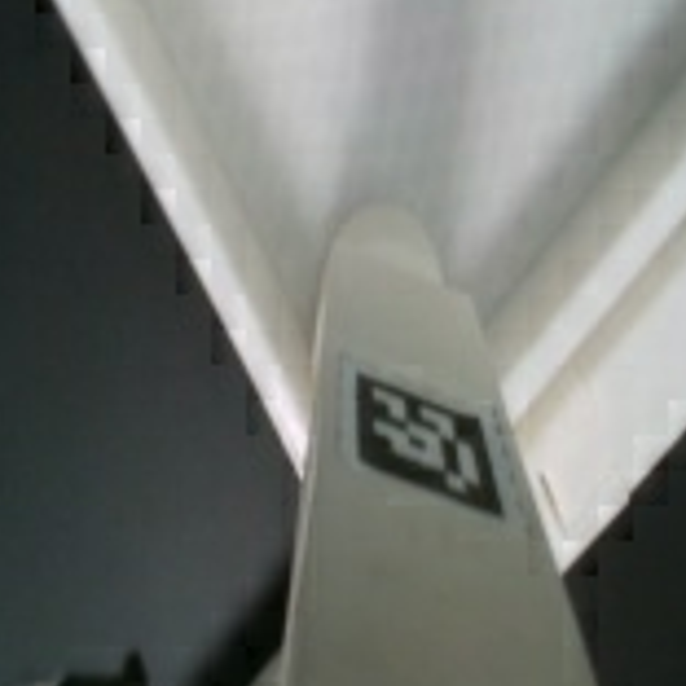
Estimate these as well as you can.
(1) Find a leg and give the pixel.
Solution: <433, 578>
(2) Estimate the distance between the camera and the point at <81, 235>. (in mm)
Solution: 183 millimetres
